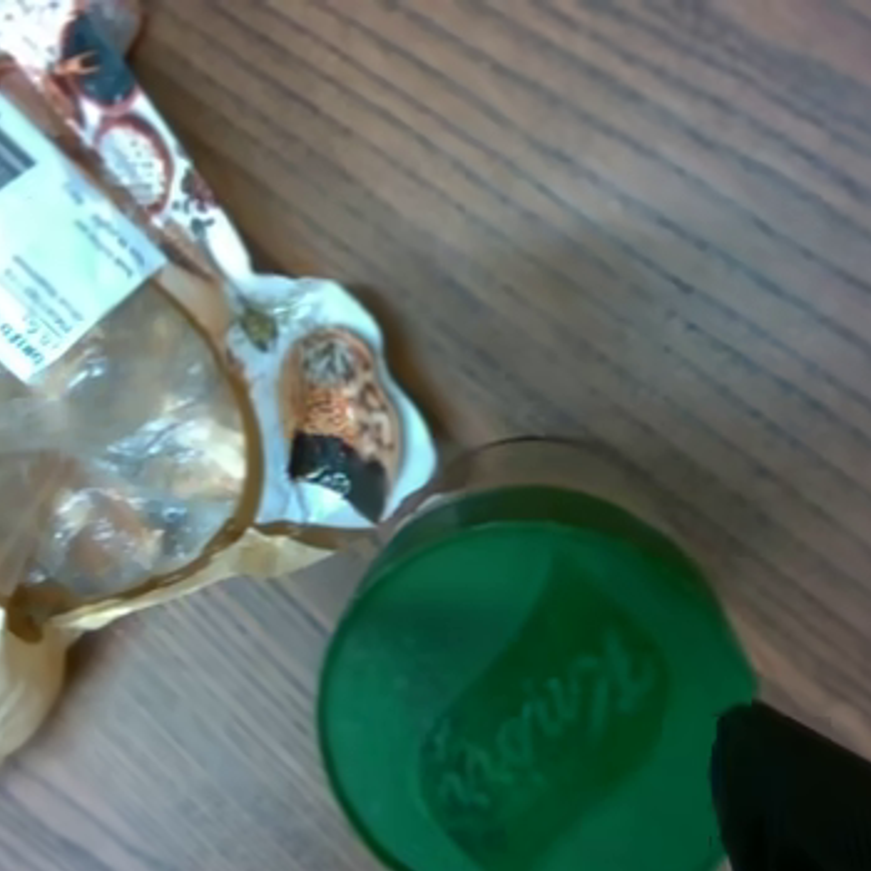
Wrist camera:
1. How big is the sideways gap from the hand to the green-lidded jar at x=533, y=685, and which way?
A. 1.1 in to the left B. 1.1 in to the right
B
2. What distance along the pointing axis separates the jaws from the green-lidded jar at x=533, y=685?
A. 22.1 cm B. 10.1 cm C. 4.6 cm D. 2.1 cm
D
